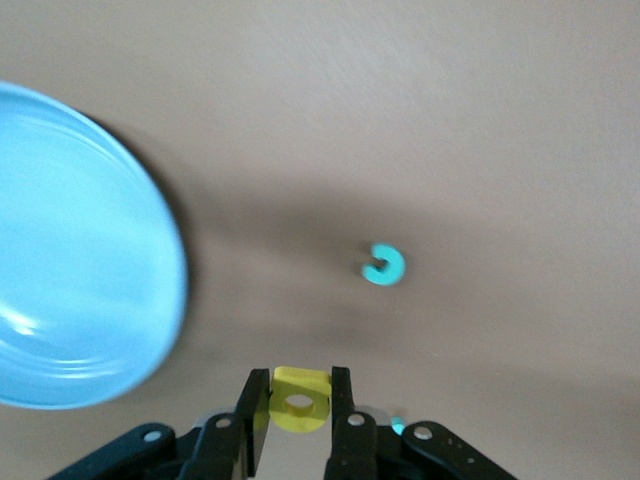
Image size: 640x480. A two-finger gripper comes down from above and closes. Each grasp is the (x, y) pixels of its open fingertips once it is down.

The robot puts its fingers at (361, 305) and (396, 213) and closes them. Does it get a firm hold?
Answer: Yes

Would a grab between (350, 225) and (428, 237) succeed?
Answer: No

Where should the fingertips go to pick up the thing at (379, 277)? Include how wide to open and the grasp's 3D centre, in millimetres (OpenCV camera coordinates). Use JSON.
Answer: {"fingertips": [[352, 253], [417, 273]], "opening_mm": 42, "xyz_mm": [38, 11, 236]}

